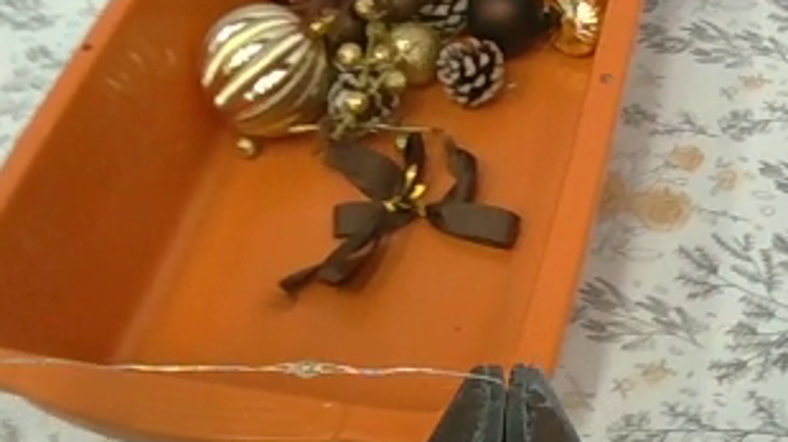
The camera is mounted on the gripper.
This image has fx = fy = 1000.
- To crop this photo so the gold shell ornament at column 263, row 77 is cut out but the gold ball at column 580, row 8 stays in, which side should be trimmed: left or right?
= left
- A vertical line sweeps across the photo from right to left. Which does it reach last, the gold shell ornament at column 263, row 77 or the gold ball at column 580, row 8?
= the gold shell ornament
